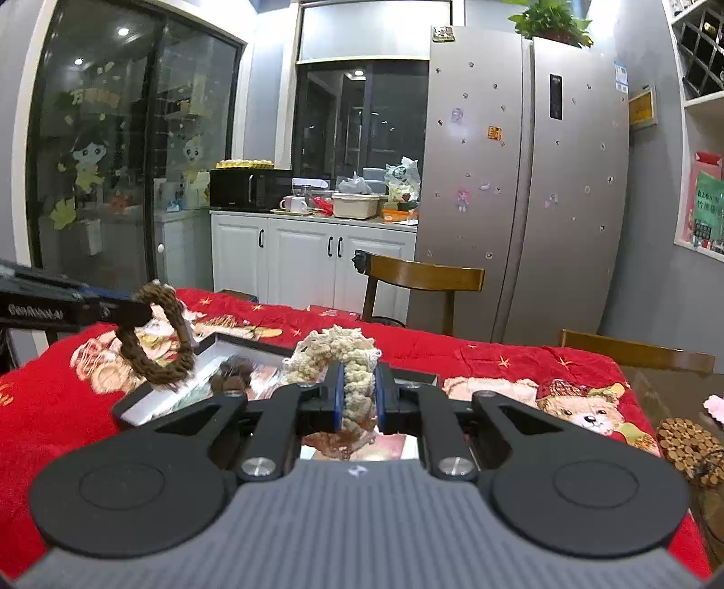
[request] Looking at this photo, what's the depth of point (x=174, y=179)?
Options: 97 cm | 185 cm
[reply] 185 cm
[request] How far away from the viewer does point (x=275, y=321) sit?
Options: 19 cm | 28 cm | 42 cm | 62 cm
[reply] 62 cm
[request] From the camera, how far is point (x=259, y=381)?
Options: 20 cm | 42 cm
[reply] 42 cm
[request] what is distance of point (x=134, y=235) to the camera
Options: 238 cm | 76 cm | 163 cm | 111 cm
[reply] 163 cm
[request] Distance of point (x=211, y=23) from the lens?
Options: 158 cm | 343 cm
[reply] 158 cm
[request] For my depth test, please say which of point (x=266, y=89) and point (x=536, y=308) is the farther object.
Options: point (x=536, y=308) | point (x=266, y=89)
[reply] point (x=266, y=89)
[request] What's the distance between point (x=266, y=89) and point (x=211, y=23)?
Options: 128 cm | 70 cm | 235 cm
[reply] 70 cm
